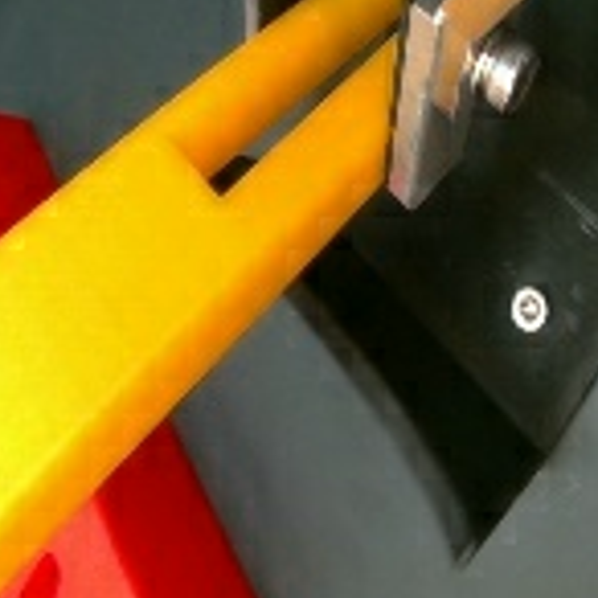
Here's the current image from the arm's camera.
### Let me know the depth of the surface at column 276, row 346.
251 millimeters

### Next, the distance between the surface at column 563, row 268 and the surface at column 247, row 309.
107 millimeters

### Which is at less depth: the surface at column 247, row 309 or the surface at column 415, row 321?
The surface at column 247, row 309

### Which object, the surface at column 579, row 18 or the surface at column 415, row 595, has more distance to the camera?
The surface at column 415, row 595

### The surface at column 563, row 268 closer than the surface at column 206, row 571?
Yes

